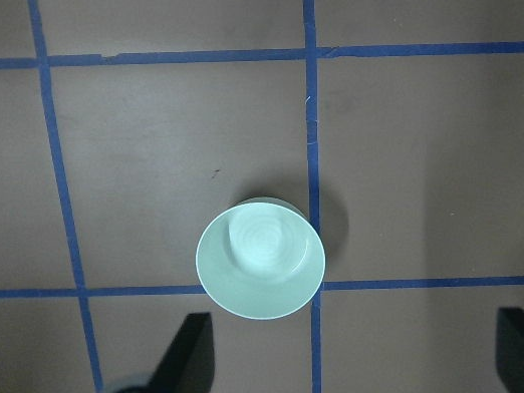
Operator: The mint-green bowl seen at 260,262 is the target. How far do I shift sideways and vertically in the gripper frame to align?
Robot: 7.1 cm to the left, 8.9 cm down
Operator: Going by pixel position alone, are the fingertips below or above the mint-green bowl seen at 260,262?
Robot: below
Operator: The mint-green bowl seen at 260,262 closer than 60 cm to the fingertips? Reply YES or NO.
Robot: YES
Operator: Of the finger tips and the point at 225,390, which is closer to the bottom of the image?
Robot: the point at 225,390
